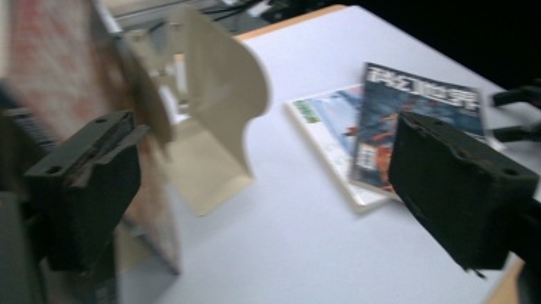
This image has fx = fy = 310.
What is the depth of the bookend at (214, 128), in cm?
35.2
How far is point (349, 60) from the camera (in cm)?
58.3
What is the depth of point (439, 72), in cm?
58.4
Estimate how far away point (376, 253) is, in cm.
34.2
